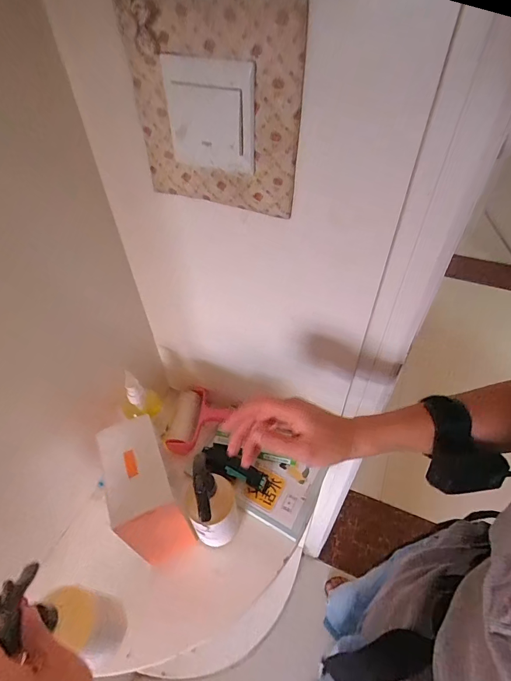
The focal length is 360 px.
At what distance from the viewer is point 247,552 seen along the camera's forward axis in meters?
0.524

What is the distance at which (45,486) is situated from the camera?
0.568 metres

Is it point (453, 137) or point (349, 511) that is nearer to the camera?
point (453, 137)

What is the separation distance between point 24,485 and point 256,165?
1.896 ft

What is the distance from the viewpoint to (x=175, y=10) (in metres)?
0.274

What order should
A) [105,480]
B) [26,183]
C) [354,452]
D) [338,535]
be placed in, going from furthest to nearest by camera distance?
1. [338,535]
2. [26,183]
3. [105,480]
4. [354,452]

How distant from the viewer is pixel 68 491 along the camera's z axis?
0.577 meters

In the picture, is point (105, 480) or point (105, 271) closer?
point (105, 480)

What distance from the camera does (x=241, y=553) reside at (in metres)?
0.523

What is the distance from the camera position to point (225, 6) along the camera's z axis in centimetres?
26.2

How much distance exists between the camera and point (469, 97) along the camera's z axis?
0.804ft

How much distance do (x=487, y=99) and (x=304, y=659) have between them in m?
1.341

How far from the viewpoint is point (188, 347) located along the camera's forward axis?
0.604 meters

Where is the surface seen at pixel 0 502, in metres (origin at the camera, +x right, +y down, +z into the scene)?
(-0.385, 0.244, 0.538)

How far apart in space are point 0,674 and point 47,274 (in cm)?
49.1

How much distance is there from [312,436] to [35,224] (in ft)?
1.654

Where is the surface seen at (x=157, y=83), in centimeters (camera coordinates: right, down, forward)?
(-8.7, -22.9, 31.7)

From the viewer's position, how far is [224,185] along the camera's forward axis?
1.187 ft

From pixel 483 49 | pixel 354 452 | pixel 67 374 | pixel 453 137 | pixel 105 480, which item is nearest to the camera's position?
pixel 483 49

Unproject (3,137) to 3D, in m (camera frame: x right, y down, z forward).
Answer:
(-0.337, -0.272, 0.478)

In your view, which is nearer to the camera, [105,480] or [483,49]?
[483,49]

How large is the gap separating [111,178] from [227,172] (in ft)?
0.509

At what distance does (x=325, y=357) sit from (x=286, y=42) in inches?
13.48
